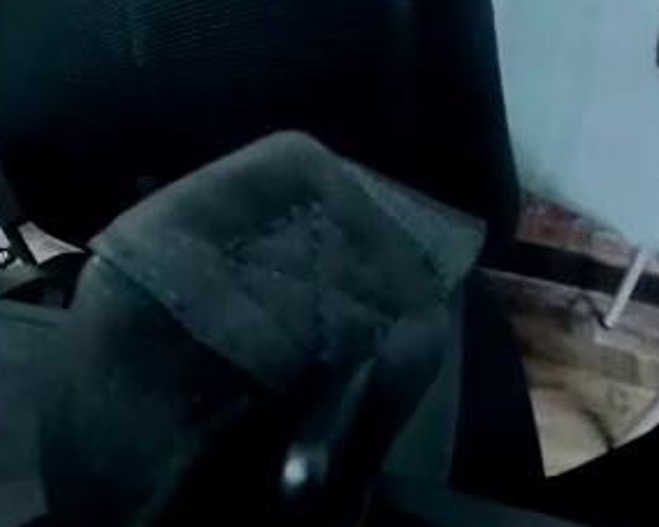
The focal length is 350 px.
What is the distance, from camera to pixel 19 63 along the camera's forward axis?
216 mm

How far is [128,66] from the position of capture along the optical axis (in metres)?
0.22

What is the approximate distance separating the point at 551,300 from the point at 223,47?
91.1cm

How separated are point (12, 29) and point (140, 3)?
0.15 meters

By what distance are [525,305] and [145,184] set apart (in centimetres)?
86.5

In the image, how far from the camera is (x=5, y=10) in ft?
0.63

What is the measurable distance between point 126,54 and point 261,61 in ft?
0.35

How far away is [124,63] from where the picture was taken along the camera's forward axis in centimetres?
21.5

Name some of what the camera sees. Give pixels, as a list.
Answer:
- bag (254, 302)

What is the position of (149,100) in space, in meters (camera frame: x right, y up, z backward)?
(-0.129, 0.127, -0.229)

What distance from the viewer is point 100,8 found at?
195 mm

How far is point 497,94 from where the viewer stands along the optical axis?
0.646ft

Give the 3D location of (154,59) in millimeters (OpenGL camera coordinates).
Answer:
(-117, 151, -212)

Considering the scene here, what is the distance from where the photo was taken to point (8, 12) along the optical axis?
0.638 feet

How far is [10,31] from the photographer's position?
0.20 metres
